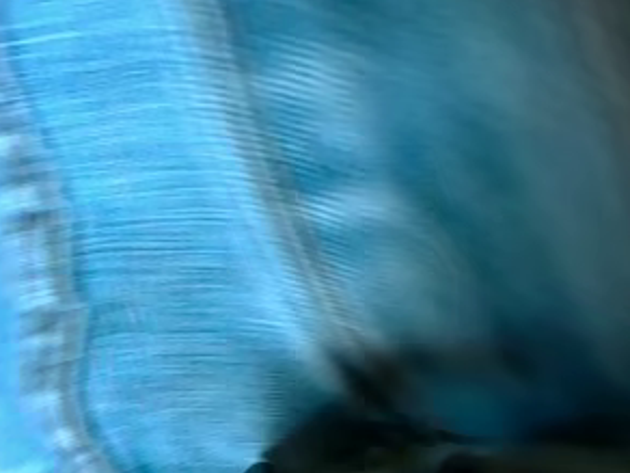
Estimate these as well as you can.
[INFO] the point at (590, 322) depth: 10.2cm
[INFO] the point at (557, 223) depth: 10.0cm
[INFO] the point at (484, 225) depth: 10.4cm
